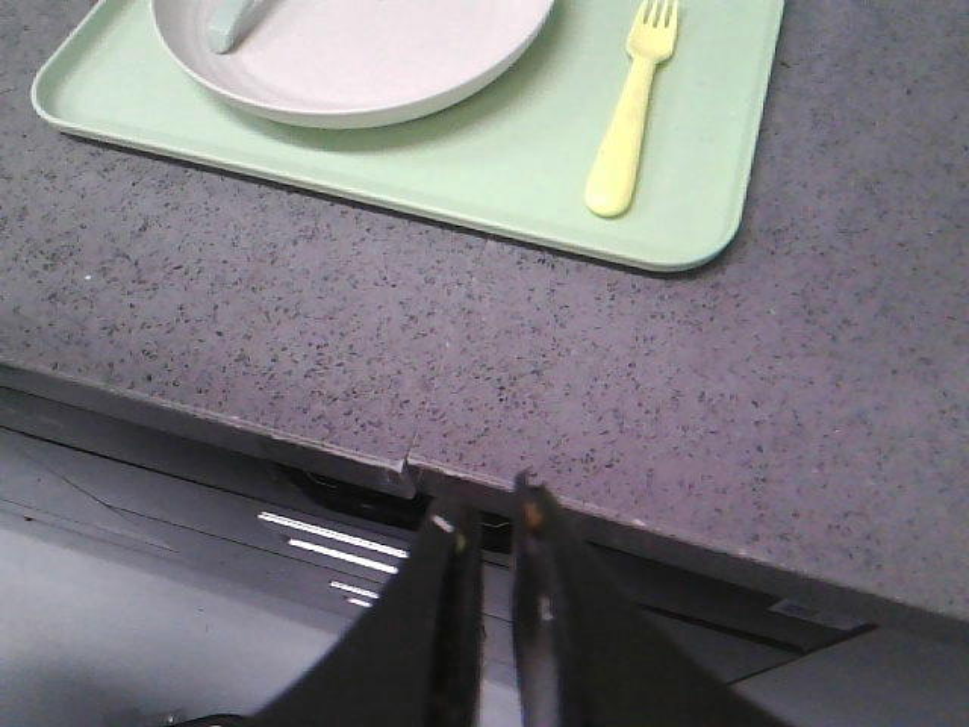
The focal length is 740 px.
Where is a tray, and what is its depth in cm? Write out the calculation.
Pixel: (500, 162)
Edge pixels: (79, 135), (756, 135)
Apparent size = 756 - 79 = 677 px
Actual size ~ 34.6 cm
Depth = focal length * actual size / apparent size = 740 * 34.6 / 677 = 37.8 cm
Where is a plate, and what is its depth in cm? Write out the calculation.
Pixel: (324, 64)
Edge pixels: (179, 64), (510, 64)
Apparent size = 510 - 179 = 331 px
Actual size ~ 16.9 cm
Depth = focal length * actual size / apparent size = 740 * 16.9 / 331 = 37.8 cm
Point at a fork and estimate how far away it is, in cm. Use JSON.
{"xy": [610, 185], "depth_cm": 36.0}
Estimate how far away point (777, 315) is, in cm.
33.1
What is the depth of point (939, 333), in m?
0.323
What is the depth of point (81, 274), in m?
0.357
